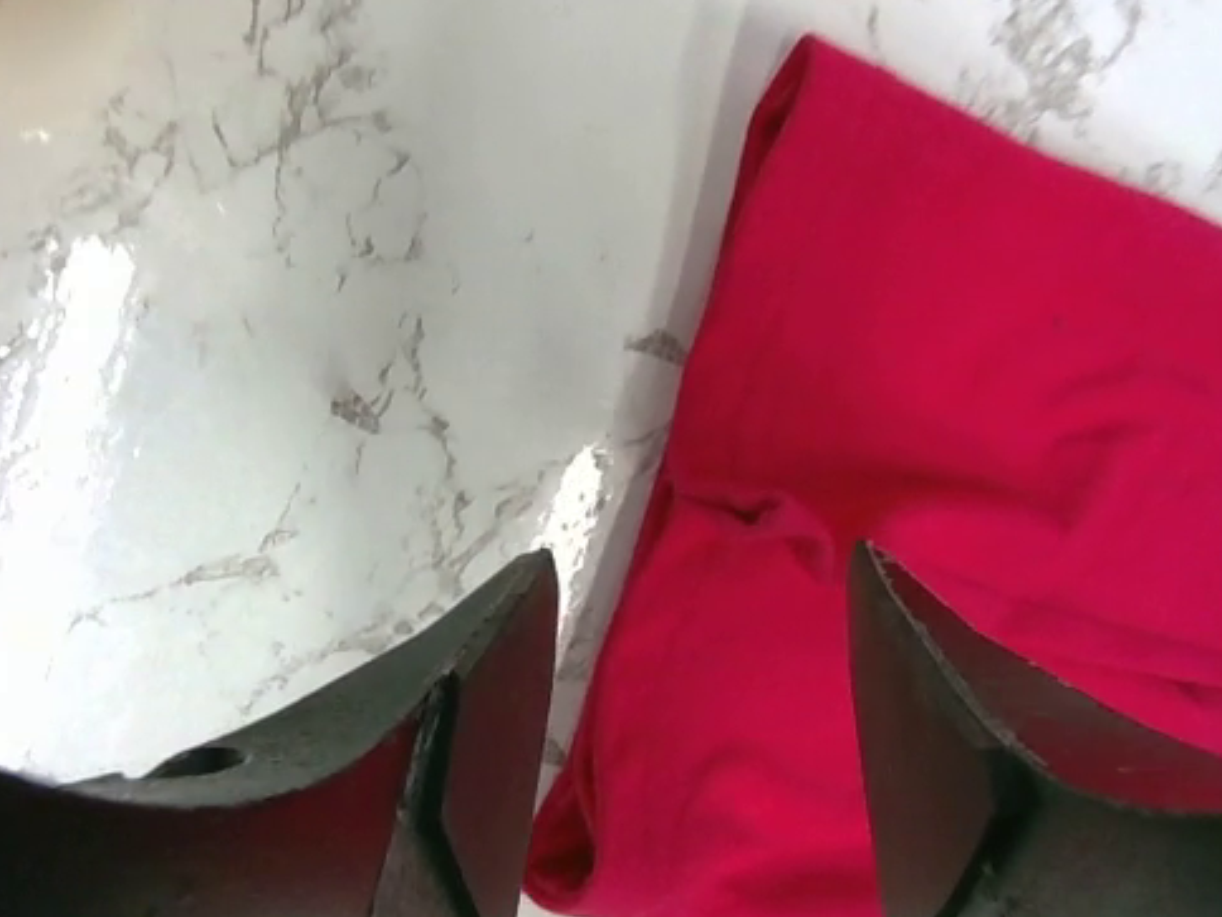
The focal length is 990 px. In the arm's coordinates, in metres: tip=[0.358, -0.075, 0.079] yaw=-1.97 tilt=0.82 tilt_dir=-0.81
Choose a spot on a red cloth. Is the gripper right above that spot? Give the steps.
Red cloth: pixel (1208, 488)
Spot straight below the gripper: (578, 500)
Gap right in the image ≈ 0.180 m
Gap up in the image ≈ -0.011 m
Image right, in the arm's axes = (cos(yaw), sin(yaw)) = (cos(-1.97), sin(-1.97)) = (-0.389, -0.921)
Image up, in the arm's axes = (-sin(yaw), cos(yaw)) = (0.921, -0.389)
Move = gap right × image right + gap up × image up = 0.180 × (-0.389, -0.921) + (-0.011) × (0.921, -0.389) = (-0.080, -0.162) m
New position = tip + move = (0.358, -0.075) + (-0.080, -0.162) = (0.278, -0.237) m
Length of the move = √((-0.080)² + (-0.162)²) = 0.181 m
Lined up (within 0.02 m)? 0.181 ≥ 0.02, so no
